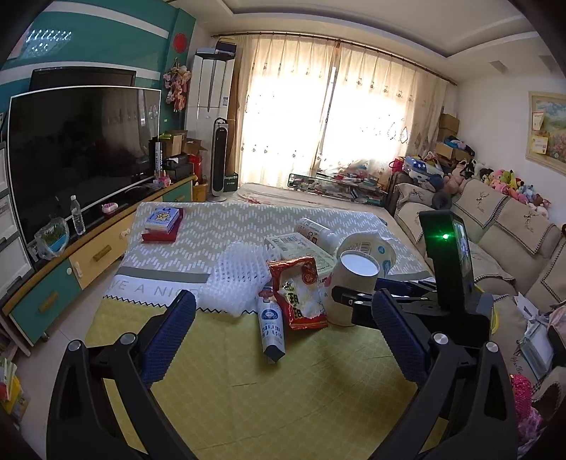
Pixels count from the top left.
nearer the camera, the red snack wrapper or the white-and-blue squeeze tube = The white-and-blue squeeze tube
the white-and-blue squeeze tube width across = 26 millimeters
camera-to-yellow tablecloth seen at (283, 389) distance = 176 millimeters
